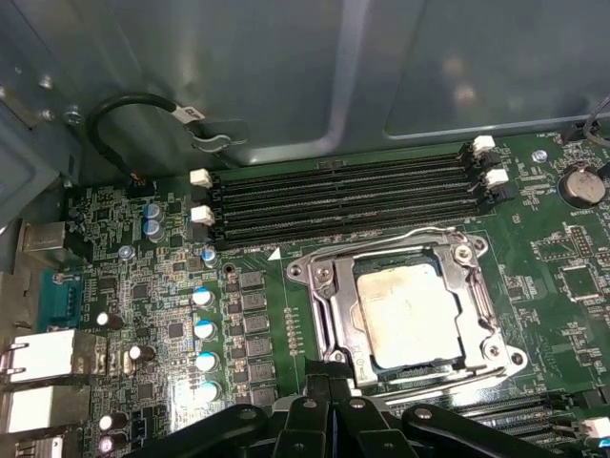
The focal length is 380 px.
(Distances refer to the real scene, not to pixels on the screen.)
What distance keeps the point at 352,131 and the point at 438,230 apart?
0.224ft

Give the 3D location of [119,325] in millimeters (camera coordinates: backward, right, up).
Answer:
(-174, -85, -42)

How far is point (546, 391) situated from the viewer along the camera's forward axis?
16.9 cm

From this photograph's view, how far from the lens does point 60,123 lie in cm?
15.3

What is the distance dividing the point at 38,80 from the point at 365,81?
12.8cm

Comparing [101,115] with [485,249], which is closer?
[101,115]

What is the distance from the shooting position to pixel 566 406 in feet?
0.518

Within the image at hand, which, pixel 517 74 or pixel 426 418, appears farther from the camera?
pixel 517 74

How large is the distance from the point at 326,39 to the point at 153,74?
6.9cm

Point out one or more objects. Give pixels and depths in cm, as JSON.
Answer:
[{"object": "cpu", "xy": [411, 310], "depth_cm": 17.4}]

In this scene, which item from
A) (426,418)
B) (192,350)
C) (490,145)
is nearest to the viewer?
(426,418)

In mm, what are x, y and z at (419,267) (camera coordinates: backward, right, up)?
(-181, 56, -16)

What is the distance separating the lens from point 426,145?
216 mm

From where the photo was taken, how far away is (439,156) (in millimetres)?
208

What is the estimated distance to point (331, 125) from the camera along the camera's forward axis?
19.4 cm

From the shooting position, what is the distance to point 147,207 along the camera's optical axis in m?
0.191

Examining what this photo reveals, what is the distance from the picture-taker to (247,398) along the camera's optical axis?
6.53 inches

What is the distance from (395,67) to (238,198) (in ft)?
0.319
